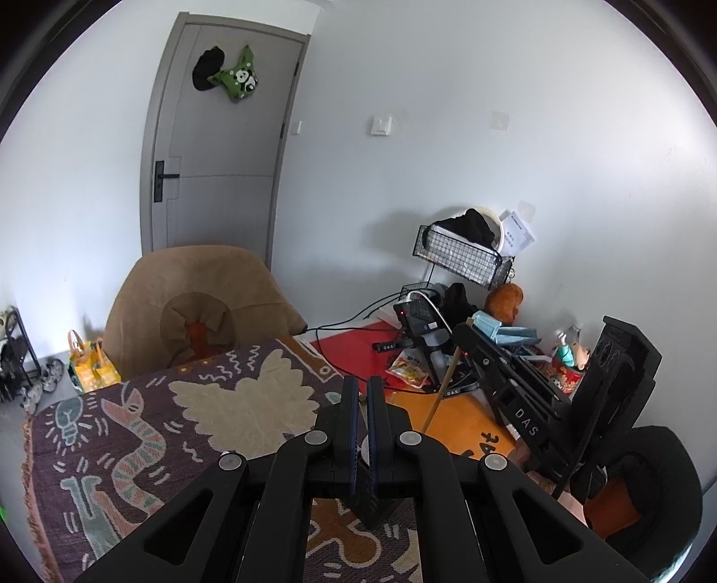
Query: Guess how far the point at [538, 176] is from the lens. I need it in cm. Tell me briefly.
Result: Maybe 57.3 cm.
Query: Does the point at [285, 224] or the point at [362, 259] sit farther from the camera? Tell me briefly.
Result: the point at [285, 224]
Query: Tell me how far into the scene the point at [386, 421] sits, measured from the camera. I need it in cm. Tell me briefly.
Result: The camera is 9.1 cm from the point at [386, 421].
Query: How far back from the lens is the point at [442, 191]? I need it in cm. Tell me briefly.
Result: It's roughly 81.4 cm from the lens.
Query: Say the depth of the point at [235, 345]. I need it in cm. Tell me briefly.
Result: Looks like 66.5 cm.
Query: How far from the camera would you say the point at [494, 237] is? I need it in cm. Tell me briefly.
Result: Maybe 63.1 cm.
